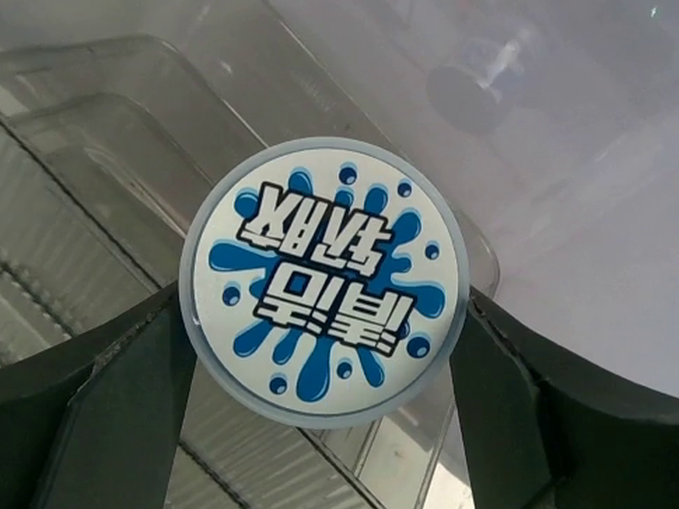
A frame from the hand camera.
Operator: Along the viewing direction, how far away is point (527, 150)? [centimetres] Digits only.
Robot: 31.5
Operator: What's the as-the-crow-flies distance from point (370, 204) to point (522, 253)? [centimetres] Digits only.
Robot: 25.4
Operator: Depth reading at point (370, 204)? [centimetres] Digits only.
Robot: 12.1
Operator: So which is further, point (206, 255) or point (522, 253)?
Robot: point (522, 253)
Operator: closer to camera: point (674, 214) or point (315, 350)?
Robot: point (315, 350)
